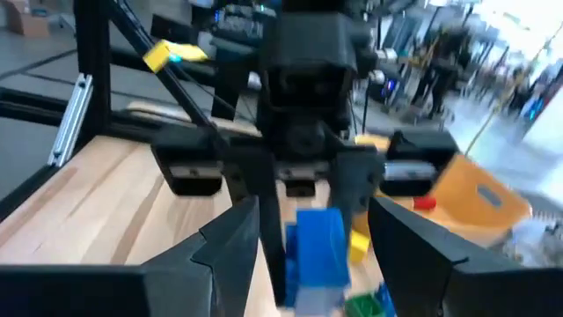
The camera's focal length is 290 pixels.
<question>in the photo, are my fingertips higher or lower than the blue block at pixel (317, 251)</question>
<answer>higher</answer>
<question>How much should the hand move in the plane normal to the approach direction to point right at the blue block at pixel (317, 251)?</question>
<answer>right 0.3 cm, down 2.6 cm</answer>
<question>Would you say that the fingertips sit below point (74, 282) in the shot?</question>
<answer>no</answer>
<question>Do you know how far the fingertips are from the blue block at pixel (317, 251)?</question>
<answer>around 2.8 cm</answer>
